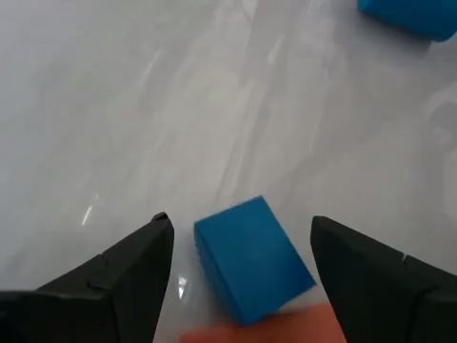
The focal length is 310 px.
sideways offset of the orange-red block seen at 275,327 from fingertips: Right by 1.2 cm
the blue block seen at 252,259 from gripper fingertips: 1.1 cm
